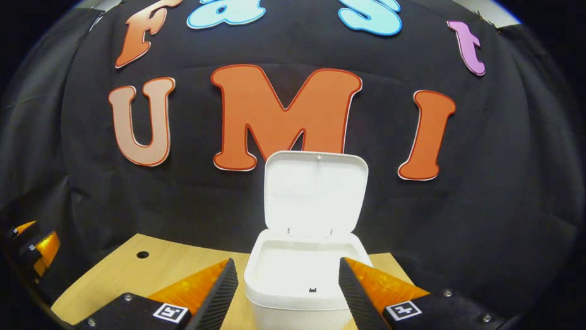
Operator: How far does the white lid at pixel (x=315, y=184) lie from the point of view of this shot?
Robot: Roughly 37 centimetres
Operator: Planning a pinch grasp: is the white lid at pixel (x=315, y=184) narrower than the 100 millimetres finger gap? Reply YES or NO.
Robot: NO
